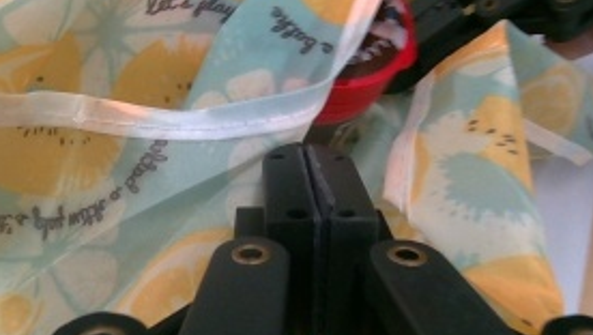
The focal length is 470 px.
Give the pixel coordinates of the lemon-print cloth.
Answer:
[82,89]

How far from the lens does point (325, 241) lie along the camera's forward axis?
8.6cm

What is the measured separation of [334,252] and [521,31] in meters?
0.132

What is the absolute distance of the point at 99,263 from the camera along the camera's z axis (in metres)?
0.113

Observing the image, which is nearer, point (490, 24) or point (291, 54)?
point (291, 54)

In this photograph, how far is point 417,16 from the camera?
0.583ft

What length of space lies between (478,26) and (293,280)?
0.126 meters

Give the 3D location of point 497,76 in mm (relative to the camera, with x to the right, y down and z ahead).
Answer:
(64, -29, 156)

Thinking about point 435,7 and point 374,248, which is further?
point 435,7

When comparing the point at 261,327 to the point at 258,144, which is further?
the point at 258,144

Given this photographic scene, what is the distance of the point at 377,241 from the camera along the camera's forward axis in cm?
8.5

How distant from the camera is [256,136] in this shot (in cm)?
10.6

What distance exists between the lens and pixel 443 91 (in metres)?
0.165

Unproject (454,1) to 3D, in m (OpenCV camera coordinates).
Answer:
(0.056, -0.060, 0.175)

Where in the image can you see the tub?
[368, 52]

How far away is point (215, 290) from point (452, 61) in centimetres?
13.6

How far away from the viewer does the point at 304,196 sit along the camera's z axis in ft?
0.299

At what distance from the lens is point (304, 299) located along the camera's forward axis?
8.7 cm
